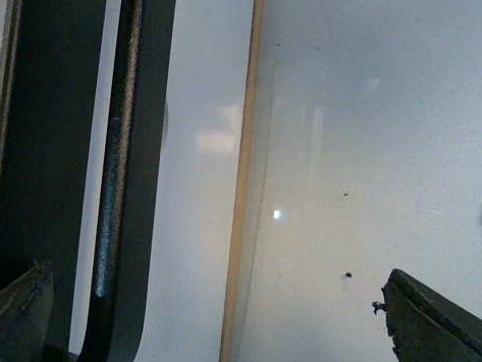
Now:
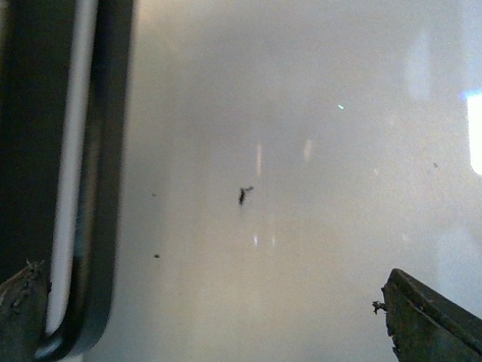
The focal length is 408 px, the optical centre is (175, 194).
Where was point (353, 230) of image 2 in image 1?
out of view
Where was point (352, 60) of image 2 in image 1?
out of view
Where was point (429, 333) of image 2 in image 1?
on the gripper
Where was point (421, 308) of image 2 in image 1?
on the gripper
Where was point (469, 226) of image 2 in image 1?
out of view
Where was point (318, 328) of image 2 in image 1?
out of view
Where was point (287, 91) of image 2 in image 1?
out of view
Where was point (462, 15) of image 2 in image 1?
out of view
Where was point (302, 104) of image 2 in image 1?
out of view
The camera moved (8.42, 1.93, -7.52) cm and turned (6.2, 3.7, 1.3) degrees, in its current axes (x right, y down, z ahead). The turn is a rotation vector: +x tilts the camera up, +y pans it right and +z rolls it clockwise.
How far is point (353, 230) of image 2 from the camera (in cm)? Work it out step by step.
In image 1: out of view, so can't triangulate
Estimated depth: about 23.8 cm
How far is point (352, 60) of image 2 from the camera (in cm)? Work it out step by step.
In image 1: out of view, so can't triangulate
Estimated depth: about 25.8 cm
